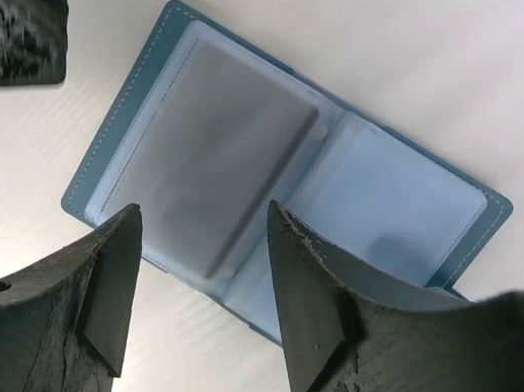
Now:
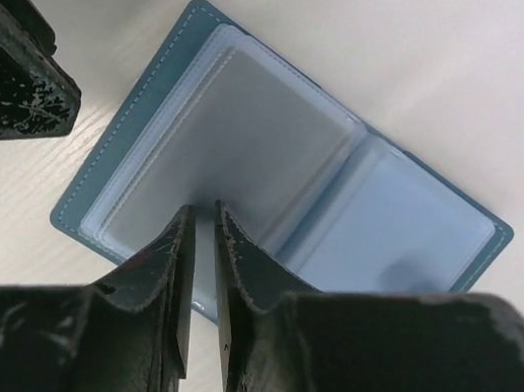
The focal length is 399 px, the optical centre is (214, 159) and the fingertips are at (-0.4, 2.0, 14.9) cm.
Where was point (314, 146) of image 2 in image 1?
[284, 124]
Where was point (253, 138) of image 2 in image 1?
[226, 120]
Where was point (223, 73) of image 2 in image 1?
[194, 63]
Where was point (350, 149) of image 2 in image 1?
[327, 128]
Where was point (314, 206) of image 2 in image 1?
[292, 183]
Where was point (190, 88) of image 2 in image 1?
[168, 80]
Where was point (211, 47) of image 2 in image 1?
[184, 41]
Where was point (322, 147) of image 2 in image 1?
[295, 126]
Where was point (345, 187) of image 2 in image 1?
[321, 165]
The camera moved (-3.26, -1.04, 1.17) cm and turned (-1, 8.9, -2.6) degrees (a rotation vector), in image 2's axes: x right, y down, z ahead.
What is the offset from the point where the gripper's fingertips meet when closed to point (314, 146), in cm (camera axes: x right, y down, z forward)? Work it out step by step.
Match in image 1: (284, 124)
Lens distortion: small
Corrected for the turn = (284, 124) rotated by (1, -8.9, 2.6) degrees = (223, 119)
Disparity in x = 223 - 314 = -91 px
Pixels from centre = 223 - 214 = 9 px
Depth = (focal length * move right - pixels from centre * move ahead) / disparity = (399 * (-3.26) - 9 * 1.17) / (-91) = (-1300.74 - 10.53) / (-91) = -1311.27 / (-91) = 14.4 cm
Right of the camera = (x - centre x) * depth / focal length = (314 - 214) * 14.4 / 399 = 3.6 cm
Down from the camera = (y - centre y) * depth / focal length = (146 - 159) * 14.4 / 399 = -0.5 cm
From the fingertips = (right, down, depth) - fingertips = (3.6, -0.5, 14.4) - (-0.4, 2.0, 14.9) = (4.0, -2.5, -0.5) cm
Between the fingers? no
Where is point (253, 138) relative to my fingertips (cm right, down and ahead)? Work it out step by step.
Match in image 1: (226, 120)
Lens distortion: small
Corrected for the turn = (226, 120) rotated by (1, -8.9, 2.6) degrees = (166, 112)
Disparity in x = 166 - 253 = -87 px
Pixels from centre = 166 - 214 = -48 px
Depth = (focal length * move right - pixels from centre * move ahead) / disparity = (399 * (-3.26) - (-48) * 1.17) / (-87) = (-1300.74 - (-56.16)) / (-87) = -1244.58 / (-87) = 14.3 cm
Right of the camera = (x - centre x) * depth / focal length = (253 - 214) * 14.3 / 399 = 1.4 cm
Down from the camera = (y - centre y) * depth / focal length = (138 - 159) * 14.3 / 399 = -0.8 cm
From the fingertips = (right, down, depth) - fingertips = (1.4, -0.8, 14.3) - (-0.4, 2.0, 14.9) = (1.8, -2.8, -0.6) cm
Between the fingers? no
